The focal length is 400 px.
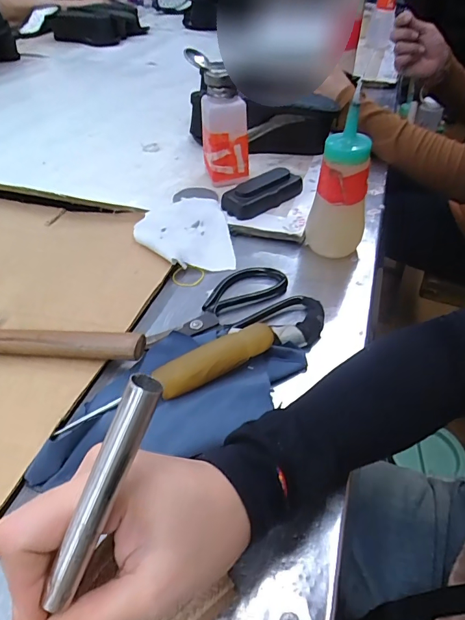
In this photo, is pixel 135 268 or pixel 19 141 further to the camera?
pixel 19 141

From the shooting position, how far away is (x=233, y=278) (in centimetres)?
43.9

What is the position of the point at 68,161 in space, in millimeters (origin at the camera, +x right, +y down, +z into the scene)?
(-248, -225, 612)

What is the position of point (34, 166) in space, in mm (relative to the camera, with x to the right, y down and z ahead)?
(-301, -218, 615)

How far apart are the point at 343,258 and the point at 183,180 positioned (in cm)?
25.3

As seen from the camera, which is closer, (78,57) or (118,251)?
(118,251)

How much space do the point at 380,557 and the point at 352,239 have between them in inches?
13.16

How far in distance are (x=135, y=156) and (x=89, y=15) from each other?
754 millimetres

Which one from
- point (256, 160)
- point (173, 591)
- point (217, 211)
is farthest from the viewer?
point (256, 160)

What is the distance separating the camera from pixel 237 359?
1.100ft

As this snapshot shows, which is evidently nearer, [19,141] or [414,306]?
[19,141]

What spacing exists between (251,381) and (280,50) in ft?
2.552

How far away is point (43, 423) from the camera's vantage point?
0.308 m

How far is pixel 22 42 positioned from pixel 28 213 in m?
0.868

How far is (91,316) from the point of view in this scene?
39.6 cm

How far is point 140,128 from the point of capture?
70.1cm

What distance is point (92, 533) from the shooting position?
0.491 ft

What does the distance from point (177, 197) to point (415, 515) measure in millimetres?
460

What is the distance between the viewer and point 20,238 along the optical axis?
1.731 feet

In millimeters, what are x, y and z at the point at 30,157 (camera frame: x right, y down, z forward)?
(-315, -237, 629)

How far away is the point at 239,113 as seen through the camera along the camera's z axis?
49.7 cm

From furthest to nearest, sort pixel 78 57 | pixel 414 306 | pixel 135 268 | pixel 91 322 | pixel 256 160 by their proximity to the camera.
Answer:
pixel 414 306 > pixel 78 57 > pixel 256 160 > pixel 135 268 > pixel 91 322

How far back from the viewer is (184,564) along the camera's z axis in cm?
16.9
